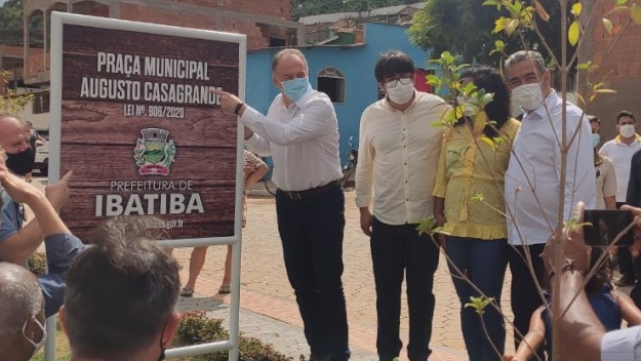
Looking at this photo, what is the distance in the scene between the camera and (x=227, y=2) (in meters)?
33.3

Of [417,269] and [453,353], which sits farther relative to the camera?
[453,353]

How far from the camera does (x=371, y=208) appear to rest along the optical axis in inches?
194

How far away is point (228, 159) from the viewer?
4.28m

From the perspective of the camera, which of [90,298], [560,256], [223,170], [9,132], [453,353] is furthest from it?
[453,353]

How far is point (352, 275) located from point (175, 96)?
16.4ft

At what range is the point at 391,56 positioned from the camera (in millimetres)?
4522

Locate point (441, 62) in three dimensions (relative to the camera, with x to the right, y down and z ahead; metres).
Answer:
(0.36, -0.36, 2.22)

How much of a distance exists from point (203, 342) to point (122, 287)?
381 centimetres

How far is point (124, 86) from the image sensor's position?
389 centimetres

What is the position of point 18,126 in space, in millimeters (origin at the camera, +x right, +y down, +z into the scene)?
(-1443, -259, 3629)

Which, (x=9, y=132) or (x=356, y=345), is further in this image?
(x=356, y=345)

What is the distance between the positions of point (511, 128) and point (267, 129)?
1.38m

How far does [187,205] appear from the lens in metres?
4.17

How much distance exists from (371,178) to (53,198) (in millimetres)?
2068

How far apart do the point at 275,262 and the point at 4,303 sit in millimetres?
7617

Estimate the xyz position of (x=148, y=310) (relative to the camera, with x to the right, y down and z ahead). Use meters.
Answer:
(-0.38, 0.28, 1.66)

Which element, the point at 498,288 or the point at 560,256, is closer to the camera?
the point at 560,256

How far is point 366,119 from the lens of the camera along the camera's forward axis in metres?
4.81

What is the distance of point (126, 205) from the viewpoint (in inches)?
155

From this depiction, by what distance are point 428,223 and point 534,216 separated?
1.43 meters

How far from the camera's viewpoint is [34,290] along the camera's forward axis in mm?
2029

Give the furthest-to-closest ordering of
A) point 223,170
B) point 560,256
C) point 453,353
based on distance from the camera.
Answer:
1. point 453,353
2. point 223,170
3. point 560,256
